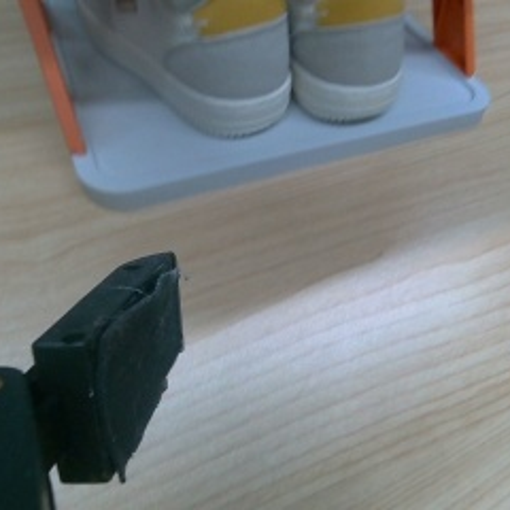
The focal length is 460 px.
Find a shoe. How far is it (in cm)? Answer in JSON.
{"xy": [345, 30], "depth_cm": 21.3}
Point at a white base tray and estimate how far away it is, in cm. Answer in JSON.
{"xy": [151, 162], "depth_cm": 22.2}
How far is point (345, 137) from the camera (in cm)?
24.8
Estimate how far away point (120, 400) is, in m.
0.069
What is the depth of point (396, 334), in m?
0.193
